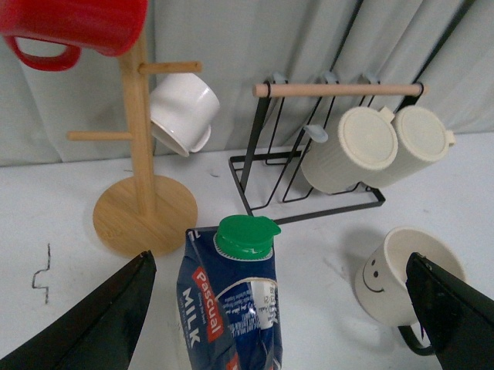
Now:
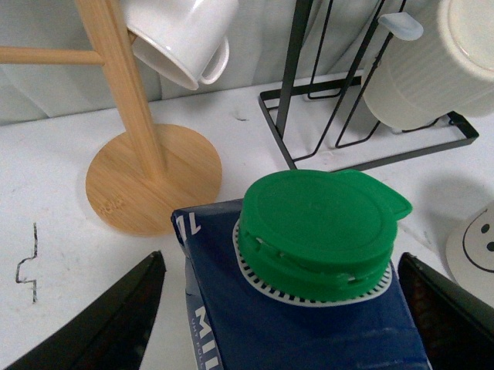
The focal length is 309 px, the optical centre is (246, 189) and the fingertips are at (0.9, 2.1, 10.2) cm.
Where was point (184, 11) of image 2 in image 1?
[186, 110]
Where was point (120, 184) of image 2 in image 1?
[119, 218]
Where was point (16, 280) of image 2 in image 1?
[32, 286]
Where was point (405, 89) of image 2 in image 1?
[324, 167]
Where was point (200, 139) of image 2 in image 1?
[182, 188]
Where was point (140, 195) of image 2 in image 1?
[134, 227]
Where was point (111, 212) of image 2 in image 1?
[112, 238]
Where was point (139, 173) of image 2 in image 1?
[134, 210]
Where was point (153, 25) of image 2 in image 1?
[166, 118]
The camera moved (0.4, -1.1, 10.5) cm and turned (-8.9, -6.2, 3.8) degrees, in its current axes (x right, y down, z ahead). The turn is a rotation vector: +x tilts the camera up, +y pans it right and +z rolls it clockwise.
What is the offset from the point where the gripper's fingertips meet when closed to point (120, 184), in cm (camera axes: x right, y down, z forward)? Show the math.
In image 1: (119, 218)
Lens distortion: small
With the camera's turn undone = (119, 218) rotated by (8.9, 6.2, -3.8) degrees = (158, 177)
Shift in x = 158 - 120 = 38 px
Pixels from centre = 158 - 246 = -88 px
Depth = (focal length * move right - pixels from centre * move ahead) / shift = (309 * 0.4 - (-88) * 10.5) / 38 = (123.6 - (-924)) / 38 = 1047.6 / 38 = 27.6 cm
Right of the camera ≈ -11.4 cm
Down from the camera ≈ -0.5 cm
From the fingertips = (right, down, depth) - fingertips = (-11.4, -0.5, 27.6) - (0.9, 2.1, 10.2) = (-12.3, -2.6, 17.4) cm
Would closing now pinch that exact spot? no
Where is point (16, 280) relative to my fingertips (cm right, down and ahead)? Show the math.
In image 1: (32, 286)
Lens distortion: small
With the camera's turn undone = (32, 286) rotated by (8.9, 6.2, -3.8) degrees = (89, 242)
Shift in x = 89 - 16 = 73 px
Pixels from centre = 89 - 246 = -157 px
Depth = (focal length * move right - pixels from centre * move ahead) / shift = (309 * 0.4 - (-157) * 10.5) / 73 = (123.6 - (-1648.5)) / 73 = 1772.1 / 73 = 24.3 cm
Right of the camera ≈ -18.4 cm
Down from the camera ≈ 7.2 cm
From the fingertips = (right, down, depth) - fingertips = (-18.4, 7.2, 24.3) - (0.9, 2.1, 10.2) = (-19.3, 5.1, 14.1) cm
Would closing now pinch that exact spot? no
